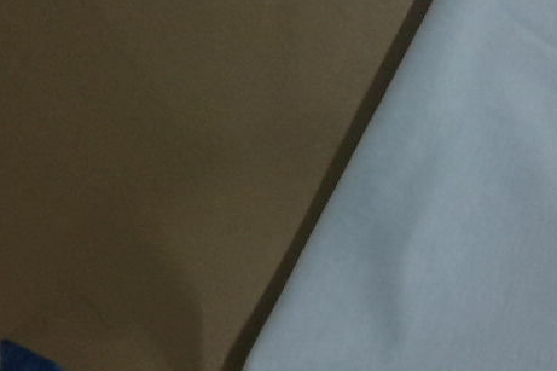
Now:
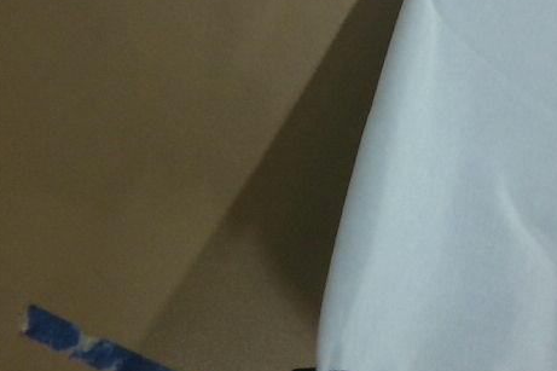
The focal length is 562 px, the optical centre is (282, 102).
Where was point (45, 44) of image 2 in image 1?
[25, 25]
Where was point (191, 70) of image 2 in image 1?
[201, 60]
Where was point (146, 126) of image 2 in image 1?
[147, 126]
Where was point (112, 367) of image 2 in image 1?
out of view
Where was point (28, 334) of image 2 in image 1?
out of view
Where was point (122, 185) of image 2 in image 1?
[117, 197]
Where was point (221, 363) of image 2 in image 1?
out of view
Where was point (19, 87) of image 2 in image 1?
out of view
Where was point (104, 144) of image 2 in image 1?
[96, 147]
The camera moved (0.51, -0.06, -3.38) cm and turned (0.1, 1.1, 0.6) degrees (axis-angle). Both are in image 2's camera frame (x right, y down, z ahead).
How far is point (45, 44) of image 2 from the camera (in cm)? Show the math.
Match in image 1: (25, 25)
Lens distortion: small
Corrected for the turn = (25, 25) rotated by (-0.1, -1.1, -0.6) degrees = (11, 28)
Parallax in x = 11 − 45 = -34 px
Pixels from centre = 11 − 282 = -271 px
Depth = (focal length × move right − pixels from centre × move ahead) / parallax = (562 × 0.51 − (-271) × (-3.38)) / (-34) = (286.62 − 915.98) / (-34) = -629.36 / (-34) = 18.5 cm
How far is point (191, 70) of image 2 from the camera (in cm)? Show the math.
Match in image 1: (201, 60)
Lens distortion: small
Corrected for the turn = (201, 60) rotated by (-0.1, -1.1, -0.6) degrees = (190, 62)
Parallax in y = 62 − 70 = -8 px, too small to triangulate
Estimated depth ≈ 20.0 cm
